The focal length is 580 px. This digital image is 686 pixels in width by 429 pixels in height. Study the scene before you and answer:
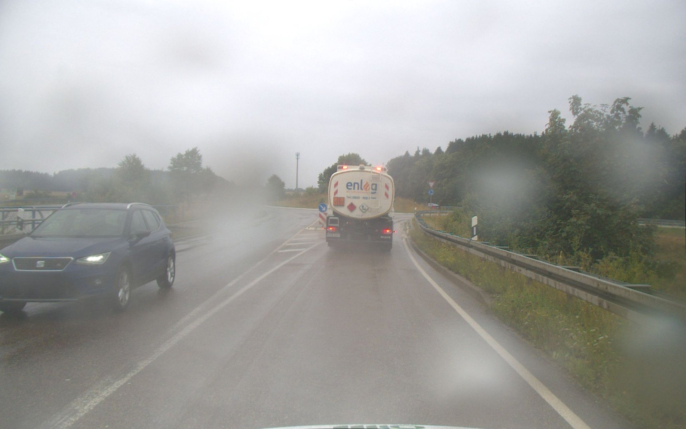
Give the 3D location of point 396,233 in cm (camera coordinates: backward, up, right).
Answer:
(-2053, -77, 170)

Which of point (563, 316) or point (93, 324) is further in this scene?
point (93, 324)

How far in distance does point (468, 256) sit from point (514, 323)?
22.6ft

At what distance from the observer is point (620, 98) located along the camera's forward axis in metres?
17.5

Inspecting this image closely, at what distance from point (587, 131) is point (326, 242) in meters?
9.26

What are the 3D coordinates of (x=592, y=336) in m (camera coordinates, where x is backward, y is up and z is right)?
(-6.69, -1.39, 2.82)

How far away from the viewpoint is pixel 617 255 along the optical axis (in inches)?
602

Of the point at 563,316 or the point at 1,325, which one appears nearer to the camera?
the point at 563,316

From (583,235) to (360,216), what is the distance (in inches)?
299

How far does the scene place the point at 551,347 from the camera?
22.1 feet

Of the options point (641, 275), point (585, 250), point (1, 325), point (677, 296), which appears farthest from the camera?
point (585, 250)

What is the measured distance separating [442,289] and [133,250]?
612 cm

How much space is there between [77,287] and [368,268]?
12958 mm

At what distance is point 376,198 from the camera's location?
20.5 meters

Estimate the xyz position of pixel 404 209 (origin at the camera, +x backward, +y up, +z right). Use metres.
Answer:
(-20.54, 0.05, 1.99)

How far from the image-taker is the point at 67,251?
8387mm

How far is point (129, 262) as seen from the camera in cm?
865

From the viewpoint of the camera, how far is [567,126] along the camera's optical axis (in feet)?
56.6

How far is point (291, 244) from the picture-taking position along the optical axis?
20494 millimetres

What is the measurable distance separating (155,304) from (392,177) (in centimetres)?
1279

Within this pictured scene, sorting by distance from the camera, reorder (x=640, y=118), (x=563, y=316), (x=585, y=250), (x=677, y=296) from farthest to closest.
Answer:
(x=640, y=118)
(x=585, y=250)
(x=563, y=316)
(x=677, y=296)

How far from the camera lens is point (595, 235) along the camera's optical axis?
16710mm

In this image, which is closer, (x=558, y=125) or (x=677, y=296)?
(x=677, y=296)
